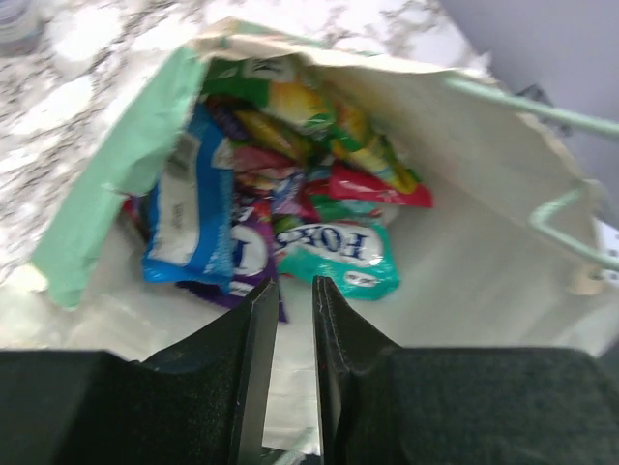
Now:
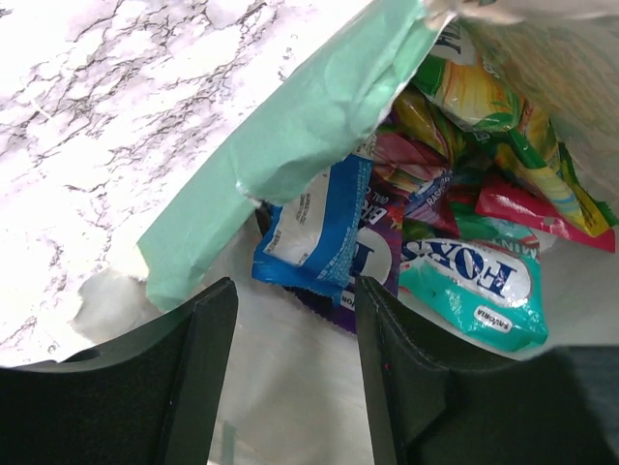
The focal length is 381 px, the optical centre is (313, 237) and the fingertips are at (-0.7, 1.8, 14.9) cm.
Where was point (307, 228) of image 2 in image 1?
[184, 232]
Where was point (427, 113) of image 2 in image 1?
[273, 127]
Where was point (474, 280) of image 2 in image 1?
[338, 251]
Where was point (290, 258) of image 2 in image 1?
[175, 258]
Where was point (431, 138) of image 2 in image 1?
[280, 145]
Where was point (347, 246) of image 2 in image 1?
[224, 241]
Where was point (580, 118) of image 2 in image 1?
[383, 114]
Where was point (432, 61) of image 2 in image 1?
[258, 82]
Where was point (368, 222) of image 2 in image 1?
[239, 220]
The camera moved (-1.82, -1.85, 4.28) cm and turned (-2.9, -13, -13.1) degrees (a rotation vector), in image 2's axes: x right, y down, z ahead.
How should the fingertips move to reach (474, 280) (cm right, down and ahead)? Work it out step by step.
Match in image 1: (338, 251)
Lens distortion: small
Without the rotation = (338, 251) rotated by (2.9, 13, 13.1) degrees = (425, 248)
Parallax in x = 425 − 474 = -49 px
Pixels from centre = 425 − 313 = 112 px
Depth = (focal length × move right − pixels from centre × move ahead) / parallax = (381 × (-1.82) − 112 × 4.28) / (-49) = (-693.42 − 479.36) / (-49) = -1172.78 / (-49) = 23.9 cm
Right of the camera = (x − centre x) × depth / focal length = (474 − 313) × 23.9 / 381 = 10.1 cm
Down from the camera = (y − centre y) × depth / focal length = (280 − 237) × 23.9 / 381 = 2.7 cm
From the fingertips = (right, down, depth) − fingertips = (10.1, 2.7, 23.9) − (-0.7, 1.8, 14.9) = (10.8, 0.9, 9.0) cm
Between the fingers? no
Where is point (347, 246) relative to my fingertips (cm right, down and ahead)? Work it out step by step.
Match in image 1: (224, 241)
Lens distortion: small
Without the rotation = (224, 241) rotated by (2.9, 13, 13.1) degrees = (315, 212)
Parallax in y = 212 − 246 = -34 px
Pixels from centre = 212 − 237 = -25 px
Depth = (focal length × move down − pixels from centre × move ahead) / parallax = (381 × (-1.85) − (-25) × 4.28) / (-34) = (-704.85 − (-107)) / (-34) = -597.85 / (-34) = 17.6 cm
Right of the camera = (x − centre x) × depth / focal length = (347 − 313) × 17.6 / 381 = 1.6 cm
Down from the camera = (y − centre y) × depth / focal length = (246 − 237) × 17.6 / 381 = 0.4 cm
From the fingertips = (right, down, depth) − fingertips = (1.6, 0.4, 17.6) − (-0.7, 1.8, 14.9) = (2.3, -1.4, 2.7) cm
Between the fingers? no
